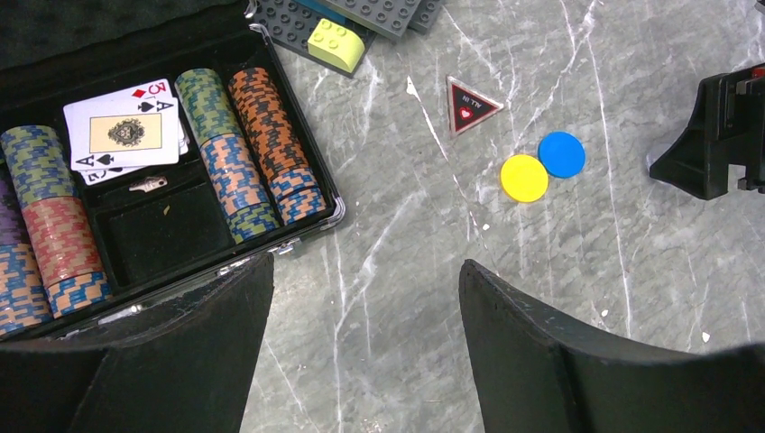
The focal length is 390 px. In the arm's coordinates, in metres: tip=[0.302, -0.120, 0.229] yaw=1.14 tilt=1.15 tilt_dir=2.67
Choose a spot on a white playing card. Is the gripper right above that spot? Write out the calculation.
White playing card: pixel (123, 130)
Going straight down, the gripper lands at: (350, 298)
Error right in the image: about -0.205 m
Error up in the image: about 0.138 m
Image right, in the arm's axes = (cos(yaw), sin(yaw)) = (cos(1.14), sin(1.14)) = (0.418, 0.909)
Image up, in the arm's axes = (-sin(yaw), cos(yaw)) = (-0.909, 0.418)
Move = error right * image right + error up * image up = -0.205 * (0.418, 0.909) + 0.138 * (-0.909, 0.418) = (-0.211, -0.129) m
Goal = tip + move = (0.302, -0.120) + (-0.211, -0.129) = (0.091, -0.249) m
Distance to move = sqrt((-0.211)^2 + (-0.129)^2) = 0.247 m
Lined up (within 0.02 m)? 0.247 >= 0.02, so no
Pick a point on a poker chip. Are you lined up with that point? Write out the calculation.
Poker chip: pixel (304, 203)
Going straight down, the gripper lands at: (350, 298)
Error right in the image: about -0.041 m
Error up in the image: about 0.073 m
Image right, in the arm's axes = (cos(yaw), sin(yaw)) = (cos(1.14), sin(1.14)) = (0.418, 0.909)
Image up, in the arm's axes = (-sin(yaw), cos(yaw)) = (-0.909, 0.418)
Move = error right * image right + error up * image up = -0.041 * (0.418, 0.909) + 0.073 * (-0.909, 0.418) = (-0.083, -0.007) m
Goal = tip + move = (0.302, -0.120) + (-0.083, -0.007) = (0.219, -0.127) m
Distance to move = sqrt((-0.083)^2 + (-0.007)^2) = 0.083 m
Lined up (within 0.02 m)? 0.083 >= 0.02, so no
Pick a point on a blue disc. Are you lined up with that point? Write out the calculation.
Blue disc: pixel (561, 151)
Going straight down, the gripper lands at: (350, 298)
Error right in the image: about 0.214 m
Error up in the image: about 0.154 m
Image right, in the arm's axes = (cos(yaw), sin(yaw)) = (cos(1.14), sin(1.14)) = (0.418, 0.909)
Image up, in the arm's axes = (-sin(yaw), cos(yaw)) = (-0.909, 0.418)
Move = error right * image right + error up * image up = 0.214 * (0.418, 0.909) + 0.154 * (-0.909, 0.418) = (-0.051, 0.259) m
Goal = tip + move = (0.302, -0.120) + (-0.051, 0.259) = (0.251, 0.139) m
Distance to move = sqrt((-0.051)^2 + 0.259^2) = 0.264 m
Lined up (within 0.02 m)? 0.264 >= 0.02, so no
